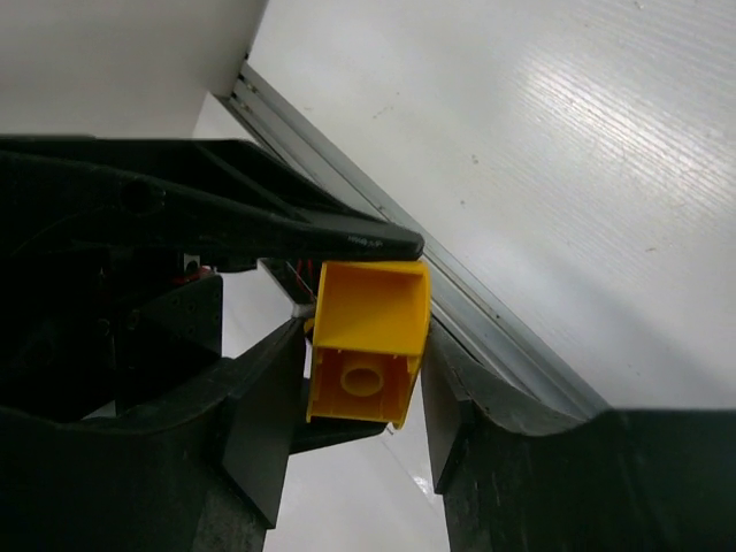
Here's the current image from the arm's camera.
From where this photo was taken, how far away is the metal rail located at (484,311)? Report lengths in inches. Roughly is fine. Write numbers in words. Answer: Sixteen inches.
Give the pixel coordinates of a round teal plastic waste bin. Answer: No round teal plastic waste bin visible.
